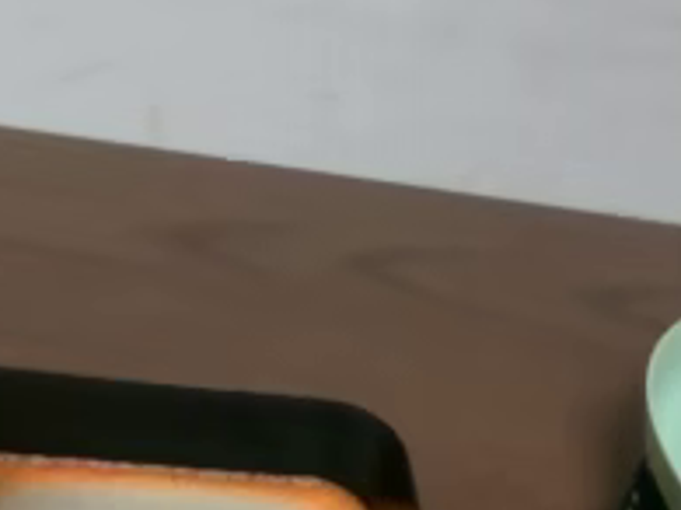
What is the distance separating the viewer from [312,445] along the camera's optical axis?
35.1 cm

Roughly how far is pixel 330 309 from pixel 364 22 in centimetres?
16.6

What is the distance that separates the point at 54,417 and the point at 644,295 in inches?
12.55

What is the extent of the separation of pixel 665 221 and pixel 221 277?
269 mm

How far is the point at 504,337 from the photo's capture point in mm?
499

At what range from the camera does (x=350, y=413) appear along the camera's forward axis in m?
0.348

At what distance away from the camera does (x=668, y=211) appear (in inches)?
25.02

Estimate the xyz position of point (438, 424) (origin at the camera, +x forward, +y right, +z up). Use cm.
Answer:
(42.9, 3.6, -6.4)

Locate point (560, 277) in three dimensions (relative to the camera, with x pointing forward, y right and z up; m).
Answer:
(0.557, 0.104, -0.012)

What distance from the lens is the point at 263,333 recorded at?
46.3cm

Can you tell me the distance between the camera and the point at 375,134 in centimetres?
60.7

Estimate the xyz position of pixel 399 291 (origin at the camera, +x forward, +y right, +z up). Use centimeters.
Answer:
(51.8, 2.5, -1.7)

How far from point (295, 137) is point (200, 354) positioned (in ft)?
0.640

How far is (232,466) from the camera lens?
0.351m

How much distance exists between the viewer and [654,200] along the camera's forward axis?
2.076ft

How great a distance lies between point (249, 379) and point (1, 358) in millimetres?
94

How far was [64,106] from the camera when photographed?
0.594 metres
